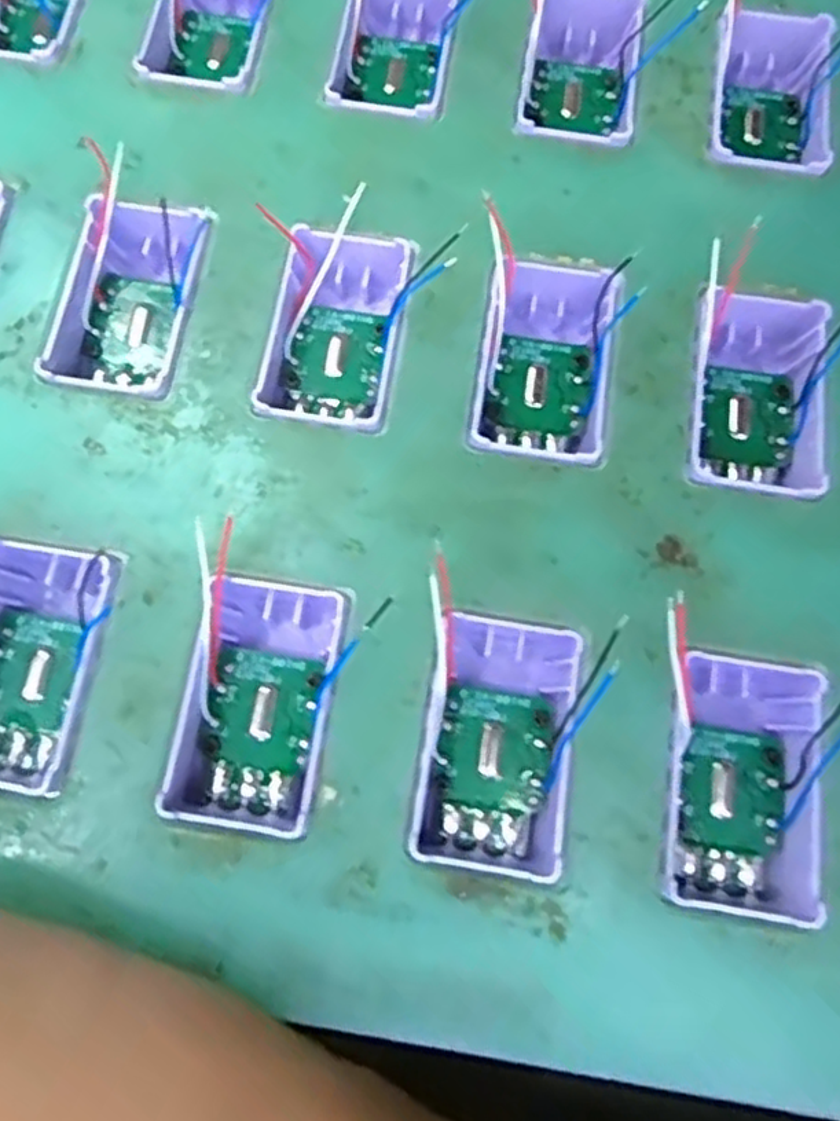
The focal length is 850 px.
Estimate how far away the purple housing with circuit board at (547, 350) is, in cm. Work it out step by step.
Endpoints: (556, 263), (530, 456)
Real span ≈ 3.0 cm
Span in pixels = √((556 − 530)² + (456 − 263)²) = 195 px
Depth = focal length × real span / span in pixels = 850 × 3.0 / 195 = 13.1 cm
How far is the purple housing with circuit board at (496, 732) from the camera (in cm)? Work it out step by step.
Endpoints: (515, 620), (480, 872)
Real span ≈ 3.4 cm
Span in pixels = √((515 − 480)² + (872 − 620)²) = 254 px
Depth = focal length × real span / span in pixels = 850 × 3.4 / 254 = 11.4 cm
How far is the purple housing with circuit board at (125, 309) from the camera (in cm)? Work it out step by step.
Endpoints: (150, 205), (102, 390)
Real span ≈ 3.0 cm
Span in pixels = √((150 − 102)² + (390 − 205)²) = 191 px
Depth = focal length × real span / span in pixels = 850 × 3.0 / 191 = 13.4 cm
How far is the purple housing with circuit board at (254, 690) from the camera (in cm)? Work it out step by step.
Endpoints: (279, 582), (228, 829)
Real span ≈ 3.4 cm
Span in pixels = √((279 − 228)² + (829 − 582)²) = 252 px
Depth = focal length × real span / span in pixels = 850 × 3.4 / 252 = 11.5 cm
